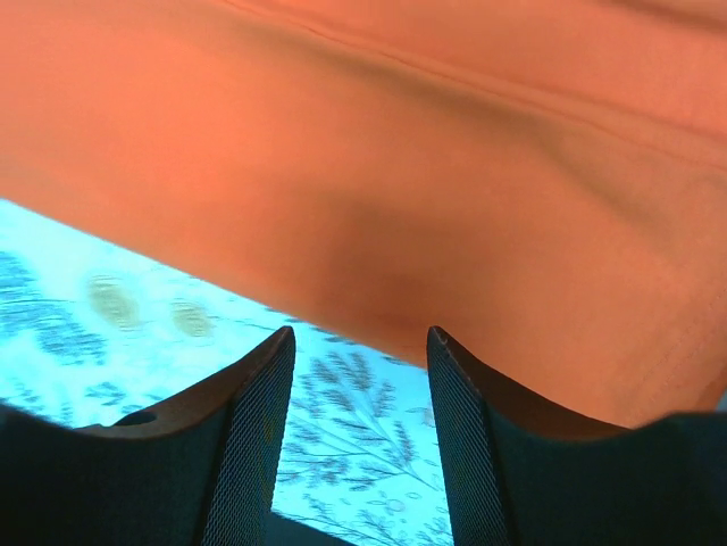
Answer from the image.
| point <56, 117>–point <424, 391> distance (centimeters) | 19 |
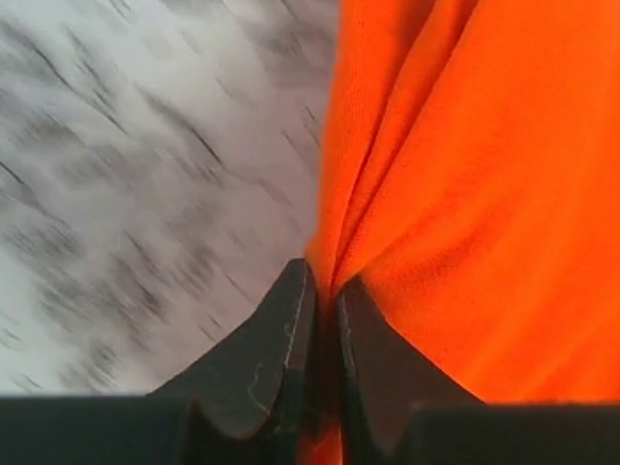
| point <200, 220>–point <267, 53> distance (centimeters) | 5 |
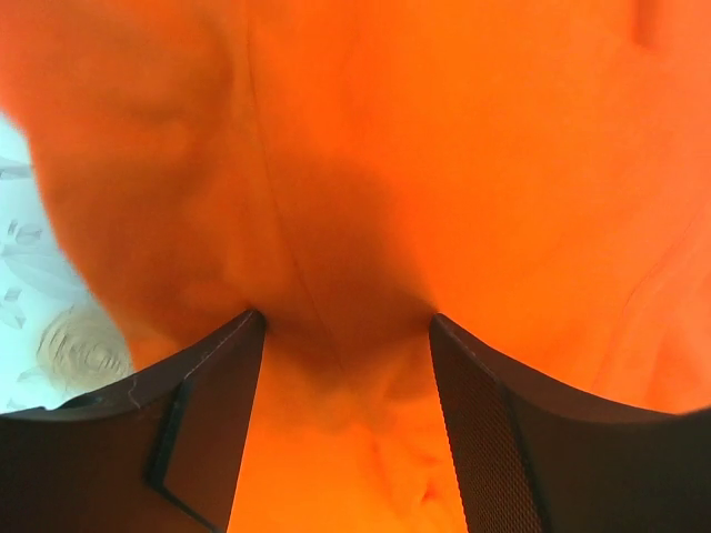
| point <336, 438>–point <658, 90> distance (centimeters) | 16 |
